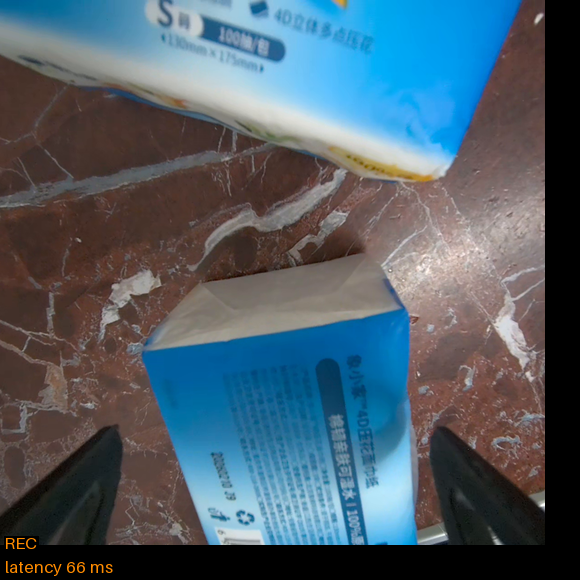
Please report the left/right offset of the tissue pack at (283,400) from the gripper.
Right 0.1 cm
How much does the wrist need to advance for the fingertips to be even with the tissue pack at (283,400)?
0.8 cm
